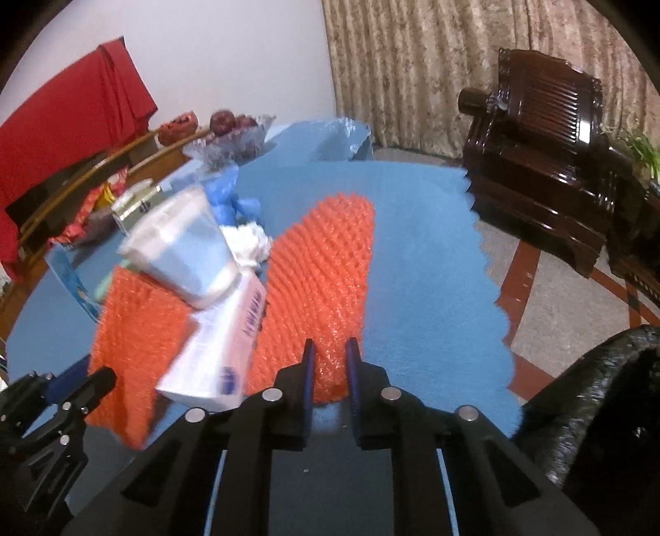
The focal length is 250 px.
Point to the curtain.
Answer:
[413, 62]

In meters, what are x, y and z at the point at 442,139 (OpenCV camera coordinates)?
(0.904, -1.133, 1.662)

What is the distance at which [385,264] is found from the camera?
0.225m

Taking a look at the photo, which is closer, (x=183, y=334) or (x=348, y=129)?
(x=183, y=334)

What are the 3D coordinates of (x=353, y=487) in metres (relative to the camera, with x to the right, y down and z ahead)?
(0.013, 0.114, 0.105)

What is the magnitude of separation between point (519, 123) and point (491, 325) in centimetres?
156.7

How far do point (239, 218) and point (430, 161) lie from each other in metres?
1.848

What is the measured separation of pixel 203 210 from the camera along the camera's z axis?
161 millimetres

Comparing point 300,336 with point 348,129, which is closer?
point 300,336

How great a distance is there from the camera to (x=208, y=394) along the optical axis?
126 mm

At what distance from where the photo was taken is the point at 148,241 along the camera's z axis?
13.1 centimetres

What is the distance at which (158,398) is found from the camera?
0.155m

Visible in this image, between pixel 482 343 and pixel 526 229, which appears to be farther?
pixel 526 229

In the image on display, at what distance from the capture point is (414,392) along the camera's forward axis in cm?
14.1

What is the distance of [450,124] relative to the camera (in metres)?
1.527

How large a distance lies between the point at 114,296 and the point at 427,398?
22.0cm

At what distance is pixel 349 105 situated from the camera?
1988mm

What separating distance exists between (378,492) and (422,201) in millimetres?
297
